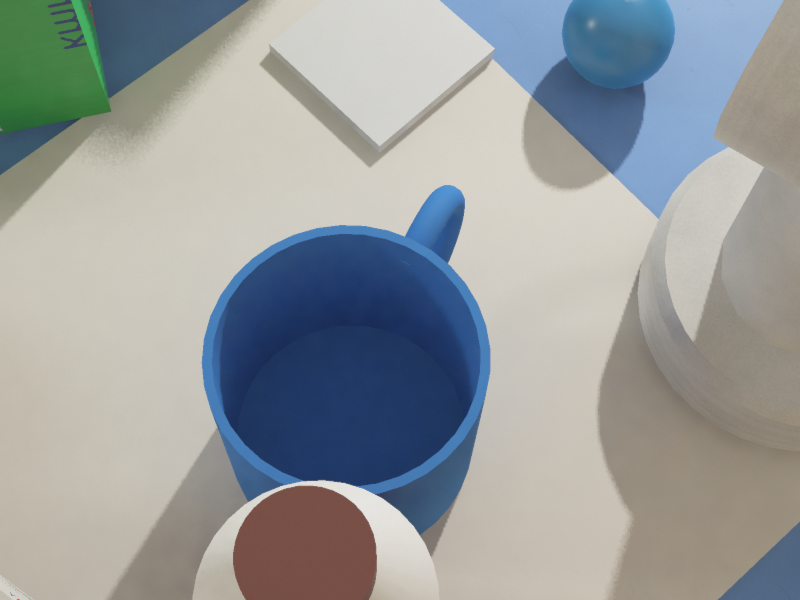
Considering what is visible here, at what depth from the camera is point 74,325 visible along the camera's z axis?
0.498 m

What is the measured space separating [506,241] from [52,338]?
0.559 feet

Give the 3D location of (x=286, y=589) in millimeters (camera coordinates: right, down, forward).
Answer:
(-23, 60, 283)

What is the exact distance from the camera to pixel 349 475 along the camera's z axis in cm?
47.4

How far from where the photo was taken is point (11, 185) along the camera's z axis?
519 millimetres

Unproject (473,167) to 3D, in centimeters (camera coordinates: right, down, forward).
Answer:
(2.8, -5.1, 52.5)

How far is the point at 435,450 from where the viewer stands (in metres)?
0.478

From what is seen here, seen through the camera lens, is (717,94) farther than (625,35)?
Yes

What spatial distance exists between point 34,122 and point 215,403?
18.0cm

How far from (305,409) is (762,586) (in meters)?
0.169

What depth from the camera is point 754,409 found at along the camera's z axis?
1.498 feet

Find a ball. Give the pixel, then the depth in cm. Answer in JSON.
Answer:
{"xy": [618, 40], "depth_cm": 50.6}

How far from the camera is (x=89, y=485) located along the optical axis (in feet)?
1.562

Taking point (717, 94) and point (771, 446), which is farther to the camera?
point (717, 94)

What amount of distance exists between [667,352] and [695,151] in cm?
9.6

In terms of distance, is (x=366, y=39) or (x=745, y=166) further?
(x=366, y=39)

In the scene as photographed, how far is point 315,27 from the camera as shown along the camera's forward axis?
54.1 cm

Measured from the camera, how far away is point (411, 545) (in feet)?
1.094
